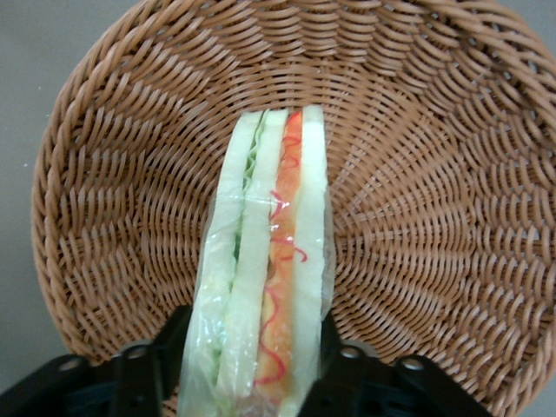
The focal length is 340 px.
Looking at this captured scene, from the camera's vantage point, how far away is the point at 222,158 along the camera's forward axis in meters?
0.21

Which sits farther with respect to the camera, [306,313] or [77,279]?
[77,279]

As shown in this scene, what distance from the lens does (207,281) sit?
130 millimetres

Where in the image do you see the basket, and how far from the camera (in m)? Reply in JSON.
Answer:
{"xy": [434, 174], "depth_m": 0.204}

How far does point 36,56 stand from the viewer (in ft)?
0.71

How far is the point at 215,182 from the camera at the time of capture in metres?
0.21

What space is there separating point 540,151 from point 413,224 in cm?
7.4

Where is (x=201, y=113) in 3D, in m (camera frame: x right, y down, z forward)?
(-0.048, -0.061, 0.207)

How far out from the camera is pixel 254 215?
5.64 inches

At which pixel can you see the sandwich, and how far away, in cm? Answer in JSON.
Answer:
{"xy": [265, 287], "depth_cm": 12.7}

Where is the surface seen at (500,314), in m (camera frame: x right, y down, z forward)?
(0.129, 0.060, 0.196)

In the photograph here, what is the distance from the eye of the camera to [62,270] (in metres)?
0.19

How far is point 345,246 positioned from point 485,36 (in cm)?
13.2

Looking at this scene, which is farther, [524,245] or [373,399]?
[524,245]

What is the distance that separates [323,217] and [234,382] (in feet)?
0.24

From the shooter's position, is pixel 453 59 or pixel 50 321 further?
pixel 50 321

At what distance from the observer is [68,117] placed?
166mm

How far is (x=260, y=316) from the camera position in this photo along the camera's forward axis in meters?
0.12

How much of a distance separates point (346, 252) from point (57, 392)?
16.7cm
